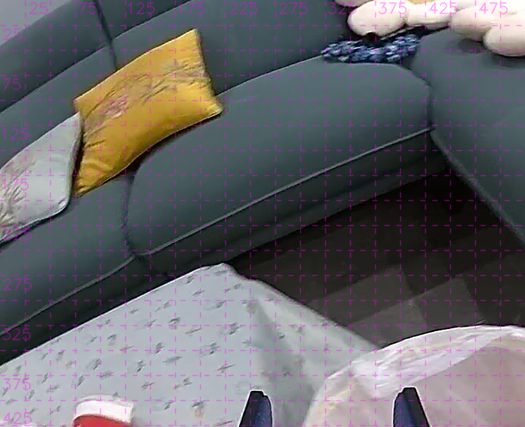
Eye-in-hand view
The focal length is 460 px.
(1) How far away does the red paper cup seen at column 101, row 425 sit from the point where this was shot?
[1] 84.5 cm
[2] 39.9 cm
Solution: 2
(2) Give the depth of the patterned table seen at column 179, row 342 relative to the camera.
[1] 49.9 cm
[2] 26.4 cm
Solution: 1
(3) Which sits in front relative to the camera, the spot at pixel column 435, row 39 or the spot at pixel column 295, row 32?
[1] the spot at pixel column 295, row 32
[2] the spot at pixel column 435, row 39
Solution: 2
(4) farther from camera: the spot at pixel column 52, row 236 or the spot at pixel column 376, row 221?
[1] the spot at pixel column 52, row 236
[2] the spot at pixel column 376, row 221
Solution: 2
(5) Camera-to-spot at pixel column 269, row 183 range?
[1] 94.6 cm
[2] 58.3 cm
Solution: 1
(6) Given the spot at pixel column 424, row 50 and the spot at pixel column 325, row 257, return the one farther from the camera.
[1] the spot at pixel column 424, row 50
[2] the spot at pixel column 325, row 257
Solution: 2
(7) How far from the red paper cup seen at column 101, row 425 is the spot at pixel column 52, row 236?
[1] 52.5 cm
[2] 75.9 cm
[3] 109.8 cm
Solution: 2
